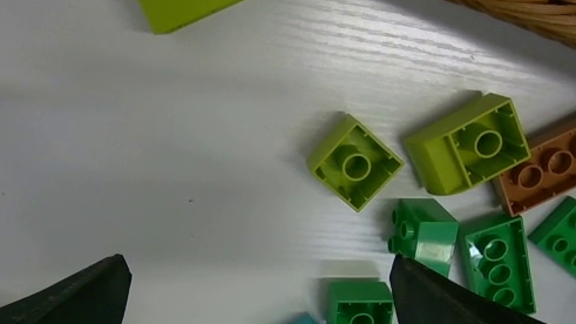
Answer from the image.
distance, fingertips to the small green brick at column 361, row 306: 11.3 centimetres
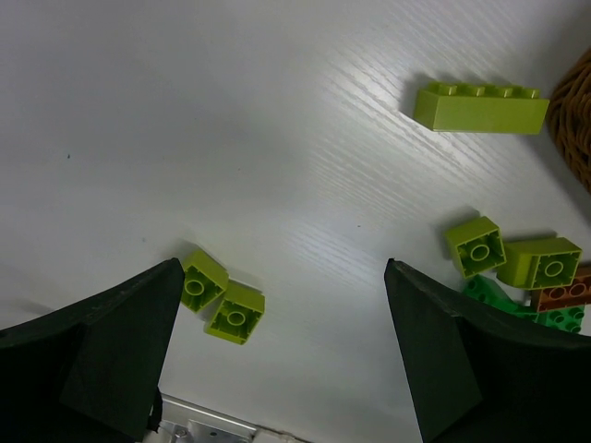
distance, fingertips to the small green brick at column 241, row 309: 12.6 centimetres
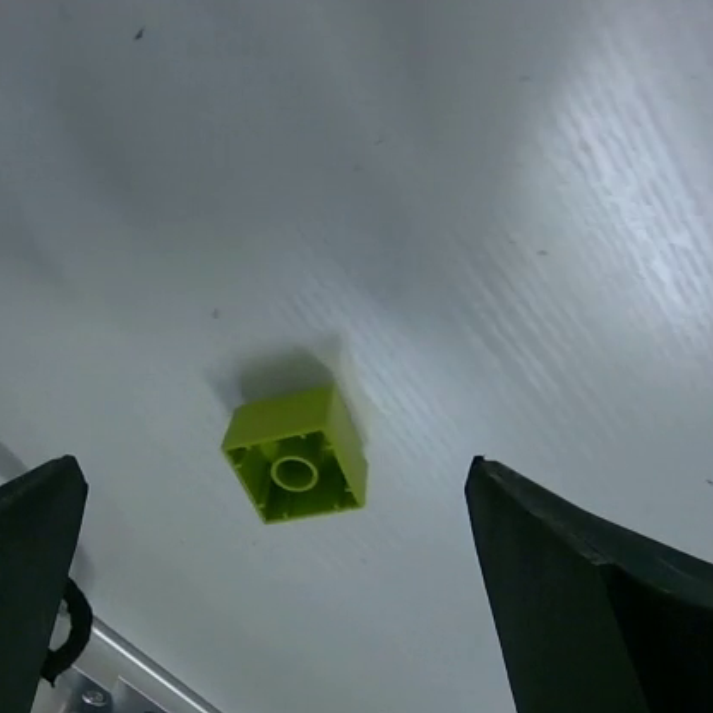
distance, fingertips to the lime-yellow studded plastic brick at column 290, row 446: 3.5 centimetres
